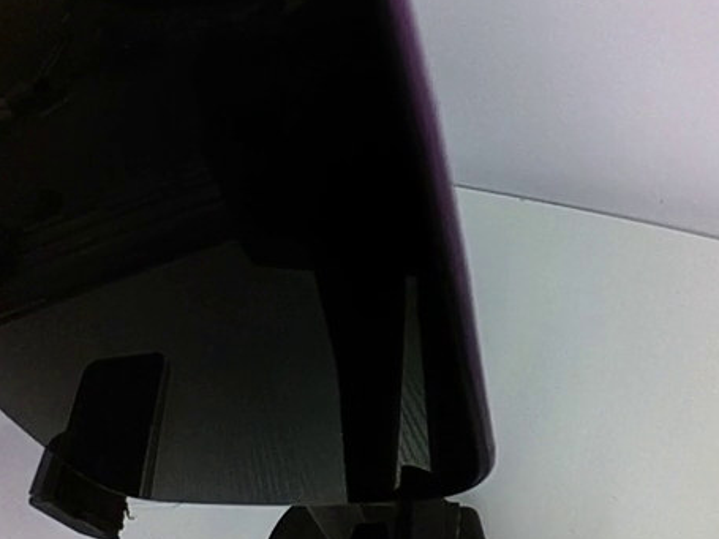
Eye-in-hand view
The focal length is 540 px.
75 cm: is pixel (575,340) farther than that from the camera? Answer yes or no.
No
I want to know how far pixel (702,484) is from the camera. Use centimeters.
Roughly 24.8 cm.
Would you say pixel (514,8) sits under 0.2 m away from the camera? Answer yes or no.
No
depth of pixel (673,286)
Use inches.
It's 14.1 in away.
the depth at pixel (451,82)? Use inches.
The camera is 17.7 in from pixel (451,82).
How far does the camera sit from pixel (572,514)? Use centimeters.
About 25.4 cm from the camera.
